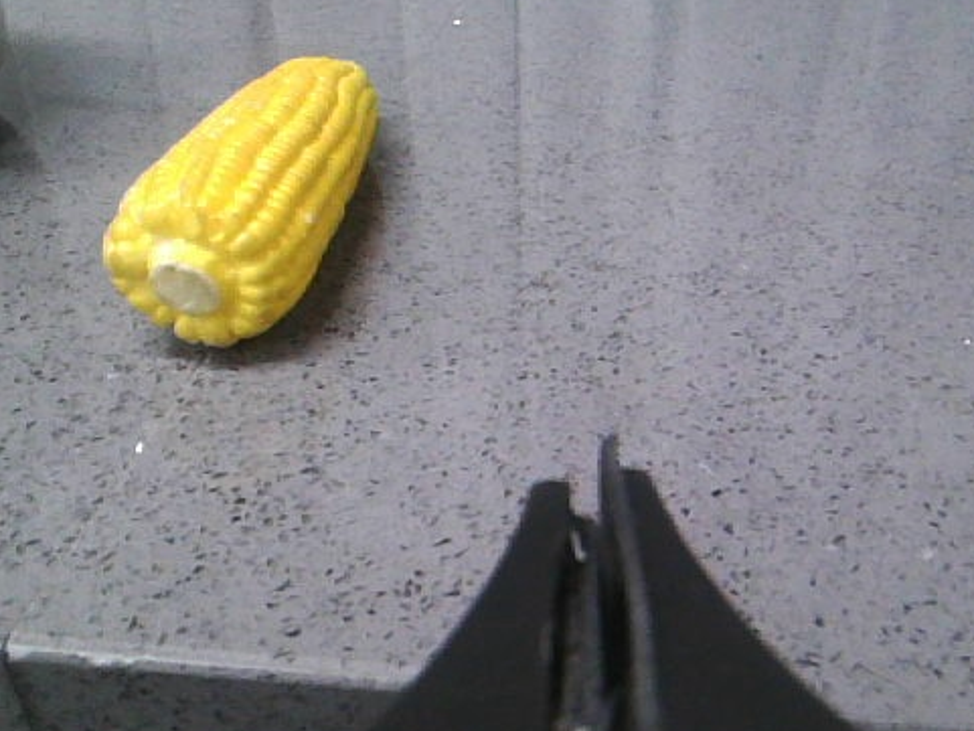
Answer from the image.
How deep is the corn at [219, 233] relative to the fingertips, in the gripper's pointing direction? 13.9 cm
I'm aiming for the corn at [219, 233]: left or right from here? left
